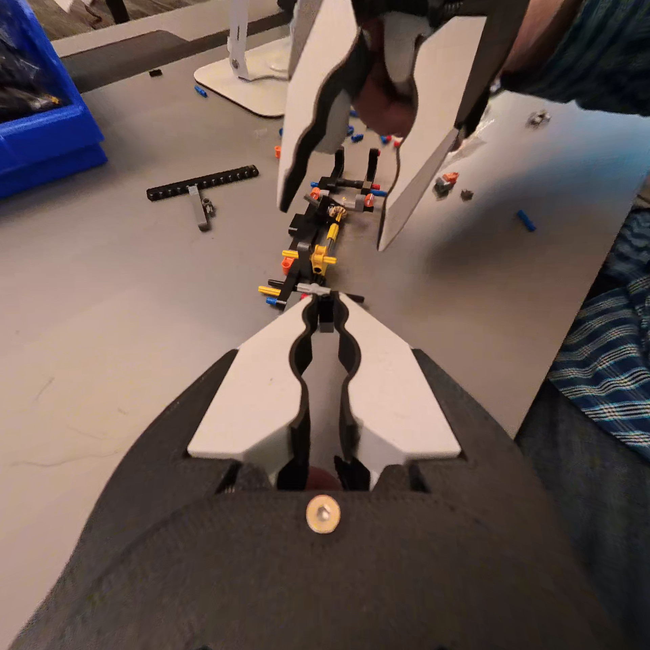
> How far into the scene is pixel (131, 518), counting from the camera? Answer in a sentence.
Seen from the camera, pixel (131, 518) lies at a depth of 5.2 centimeters.
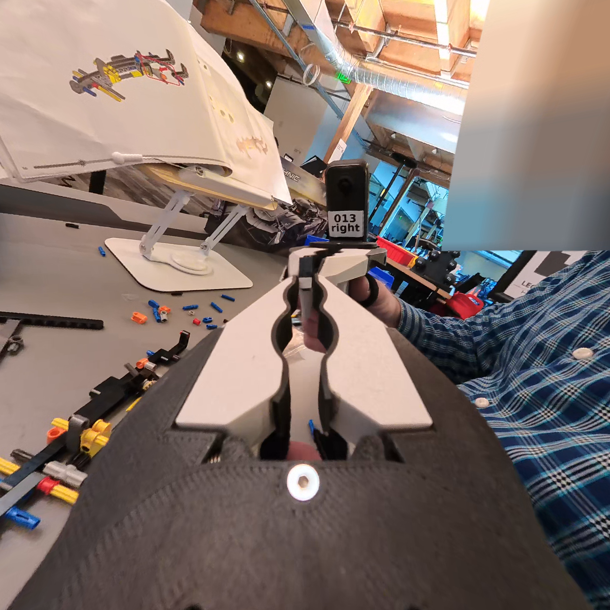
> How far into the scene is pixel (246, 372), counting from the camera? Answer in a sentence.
Seen from the camera, pixel (246, 372) lies at a depth of 7.7 centimeters.
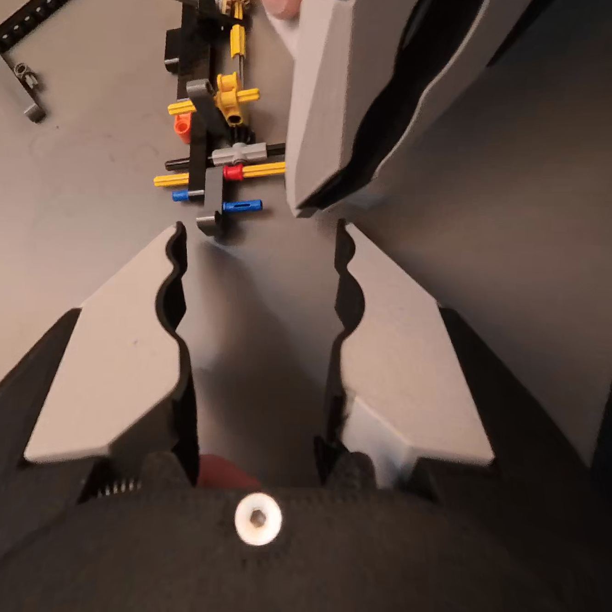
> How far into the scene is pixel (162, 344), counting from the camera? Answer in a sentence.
Seen from the camera, pixel (162, 344) lies at a depth of 7.9 centimeters.
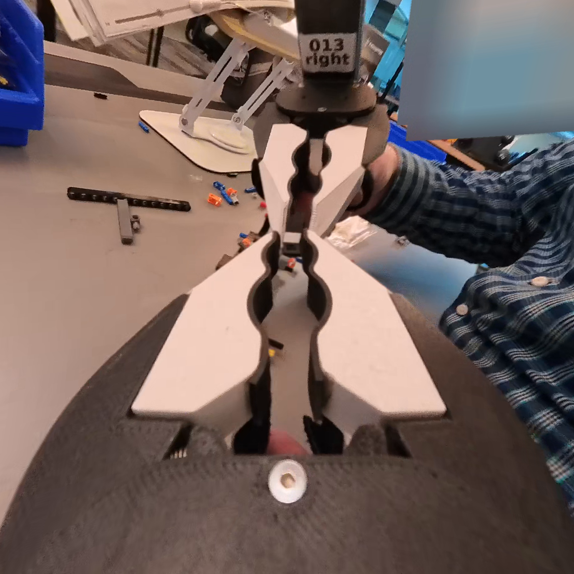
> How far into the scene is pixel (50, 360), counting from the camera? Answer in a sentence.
Seen from the camera, pixel (50, 360) lies at a depth of 16.9 centimeters.
